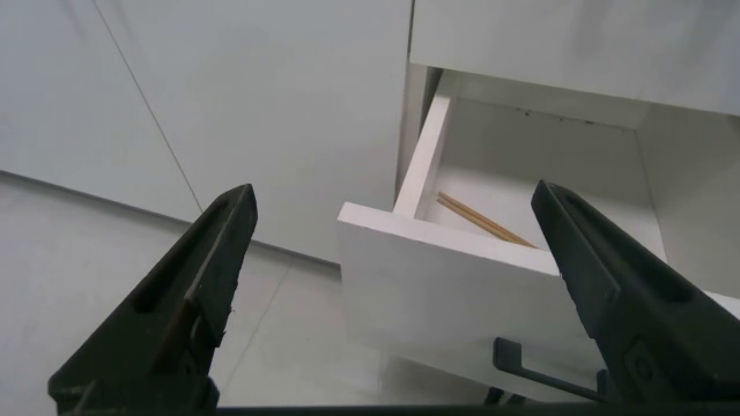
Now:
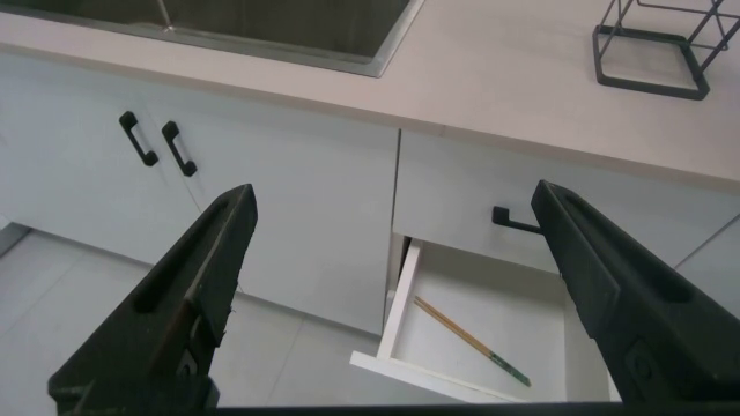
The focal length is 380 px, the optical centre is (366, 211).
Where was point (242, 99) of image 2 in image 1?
out of view
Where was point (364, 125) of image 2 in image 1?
out of view
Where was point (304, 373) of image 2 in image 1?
[288, 330]
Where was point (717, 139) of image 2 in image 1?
out of view
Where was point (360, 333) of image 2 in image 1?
hidden
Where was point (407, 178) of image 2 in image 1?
out of view
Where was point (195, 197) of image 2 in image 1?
[119, 40]
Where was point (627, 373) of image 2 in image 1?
on the gripper
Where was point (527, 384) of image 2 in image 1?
hidden
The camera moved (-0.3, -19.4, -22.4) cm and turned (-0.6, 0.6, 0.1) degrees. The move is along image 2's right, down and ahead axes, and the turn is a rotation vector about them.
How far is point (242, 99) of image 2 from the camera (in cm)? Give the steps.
Same point in image 1: out of view, so can't triangulate
Depth ~ 47.4 cm
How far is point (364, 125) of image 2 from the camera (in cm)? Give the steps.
Same point in image 1: out of view, so can't triangulate
Depth ~ 44.9 cm
